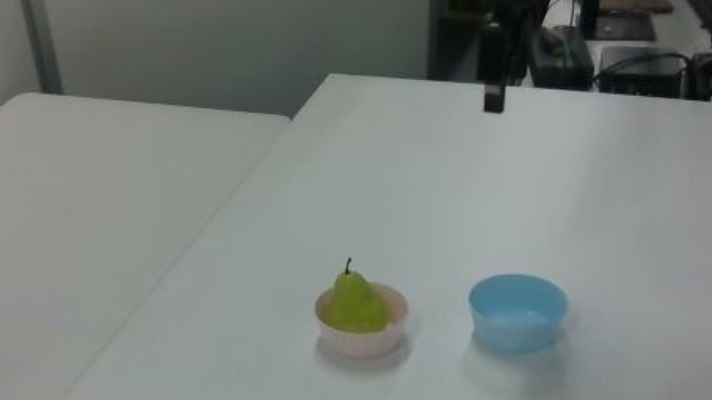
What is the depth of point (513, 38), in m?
0.996
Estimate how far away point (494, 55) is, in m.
0.971
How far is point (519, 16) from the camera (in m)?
0.996
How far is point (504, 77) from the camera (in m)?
0.997
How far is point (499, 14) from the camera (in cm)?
97.8
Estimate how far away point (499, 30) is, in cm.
95.8
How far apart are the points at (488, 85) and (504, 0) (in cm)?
8.6
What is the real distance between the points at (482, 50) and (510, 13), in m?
0.047
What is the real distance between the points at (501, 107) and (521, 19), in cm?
9.1
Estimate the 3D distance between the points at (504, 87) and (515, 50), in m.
0.038
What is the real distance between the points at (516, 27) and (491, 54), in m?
0.052
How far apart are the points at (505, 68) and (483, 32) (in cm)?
5.2
